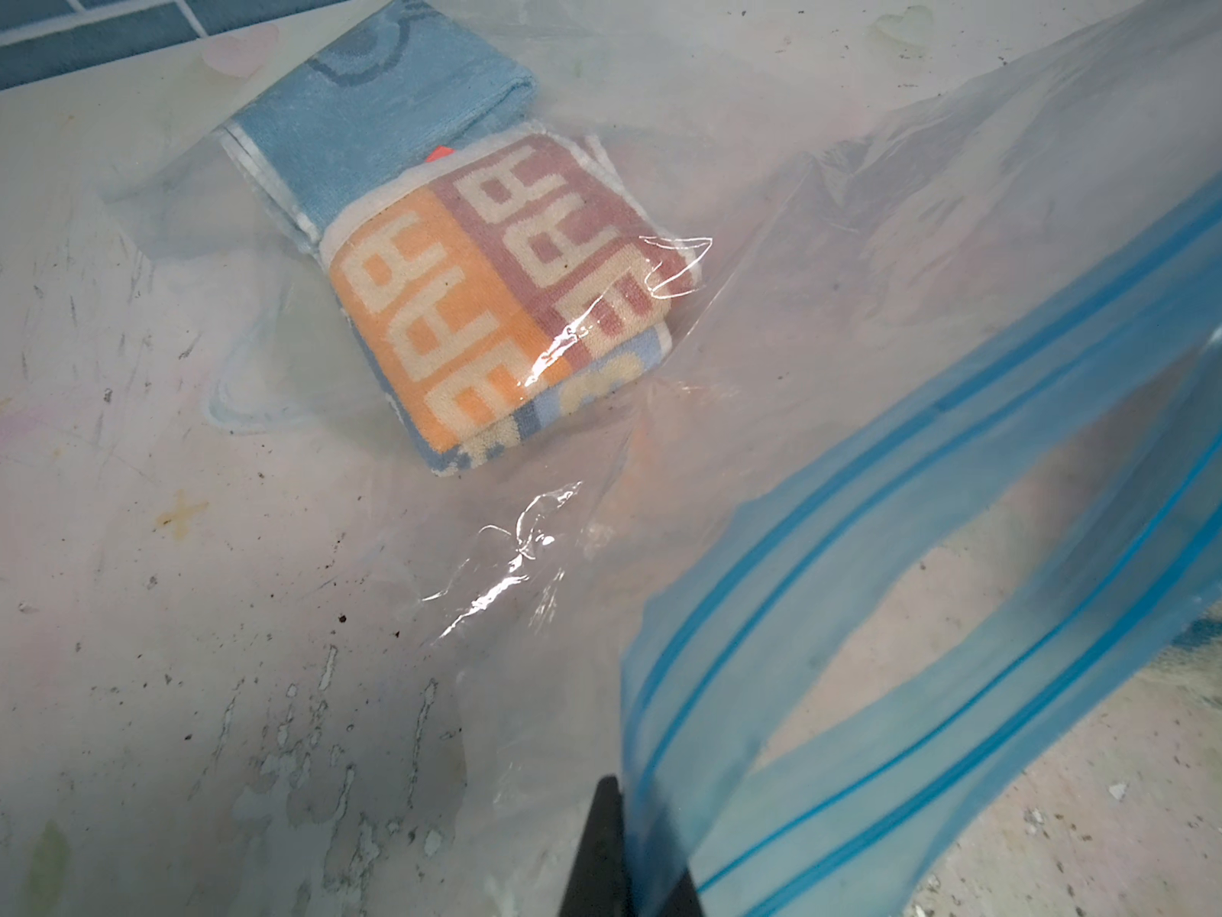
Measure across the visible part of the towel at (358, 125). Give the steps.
Physical size ≈ 13.3 cm
Edge pixels: (262, 190), (484, 42)
Apparent size = √((484 - 262)² + (190 - 42)²) = 267 px
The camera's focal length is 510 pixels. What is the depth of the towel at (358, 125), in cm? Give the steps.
Depth = focal length × physical size / apparent size = 510 × 13.3 / 267 = 25.4 cm
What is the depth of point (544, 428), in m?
0.23
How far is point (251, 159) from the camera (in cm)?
25.1
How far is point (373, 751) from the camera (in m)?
0.20
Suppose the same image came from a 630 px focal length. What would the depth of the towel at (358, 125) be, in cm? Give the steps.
Depth = focal length × physical size / apparent size = 630 × 13.3 / 267 = 31.4 cm
